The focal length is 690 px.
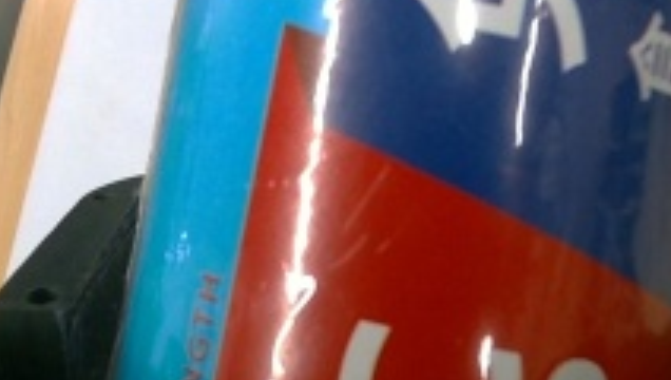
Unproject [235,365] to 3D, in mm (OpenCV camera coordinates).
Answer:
(-9, 16, 62)

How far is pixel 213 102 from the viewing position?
0.065 m

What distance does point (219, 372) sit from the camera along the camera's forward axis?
62mm

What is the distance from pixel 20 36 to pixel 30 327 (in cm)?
42.3

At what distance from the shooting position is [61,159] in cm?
36.2

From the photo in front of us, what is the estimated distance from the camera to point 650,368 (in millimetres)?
65

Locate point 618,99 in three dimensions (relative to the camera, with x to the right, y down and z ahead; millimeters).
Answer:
(25, -8, 62)

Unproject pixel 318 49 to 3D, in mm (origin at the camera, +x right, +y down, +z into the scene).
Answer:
(-2, -13, 61)

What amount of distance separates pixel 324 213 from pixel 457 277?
0.041 feet

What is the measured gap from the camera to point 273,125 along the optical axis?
6.3 centimetres

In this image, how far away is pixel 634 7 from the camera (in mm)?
62

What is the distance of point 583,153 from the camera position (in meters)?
0.061

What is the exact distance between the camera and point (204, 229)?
64 millimetres

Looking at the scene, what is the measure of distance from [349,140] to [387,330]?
0.66 inches

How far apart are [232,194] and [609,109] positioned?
3.5 cm

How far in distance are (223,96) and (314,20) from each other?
11 millimetres

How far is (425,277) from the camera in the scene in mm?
59

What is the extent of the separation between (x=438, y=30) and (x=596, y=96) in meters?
0.015
